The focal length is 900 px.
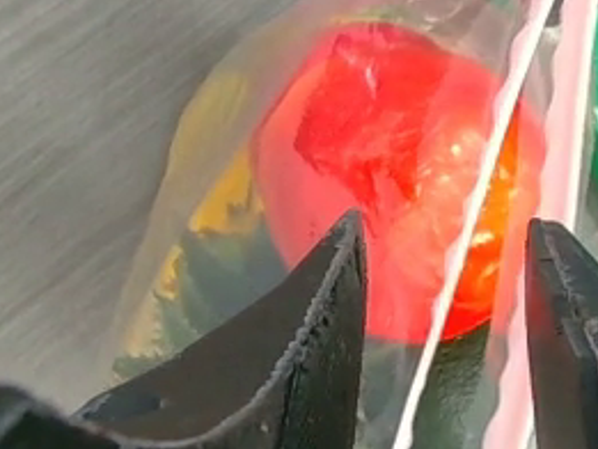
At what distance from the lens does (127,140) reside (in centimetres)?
44.2

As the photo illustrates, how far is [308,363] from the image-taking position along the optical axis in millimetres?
92

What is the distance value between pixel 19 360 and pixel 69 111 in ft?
0.370

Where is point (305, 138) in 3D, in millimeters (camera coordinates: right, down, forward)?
(2, -22, 231)

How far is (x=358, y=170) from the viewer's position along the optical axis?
0.707ft

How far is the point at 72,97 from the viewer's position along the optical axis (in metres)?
0.438

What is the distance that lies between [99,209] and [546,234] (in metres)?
0.336

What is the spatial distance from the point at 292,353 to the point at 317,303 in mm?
15

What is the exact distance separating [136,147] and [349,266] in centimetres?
33.5

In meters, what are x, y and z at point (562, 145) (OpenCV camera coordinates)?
(0.051, -0.015, 0.169)

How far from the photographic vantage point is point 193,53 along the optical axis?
0.448m

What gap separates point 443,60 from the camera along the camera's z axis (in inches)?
8.28

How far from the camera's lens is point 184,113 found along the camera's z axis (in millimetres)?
444

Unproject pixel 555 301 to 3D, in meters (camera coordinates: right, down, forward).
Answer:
(0.030, 0.009, 0.104)

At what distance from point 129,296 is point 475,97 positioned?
27.2cm

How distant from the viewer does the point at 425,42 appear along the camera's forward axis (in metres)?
0.218

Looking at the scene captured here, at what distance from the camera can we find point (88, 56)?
439mm
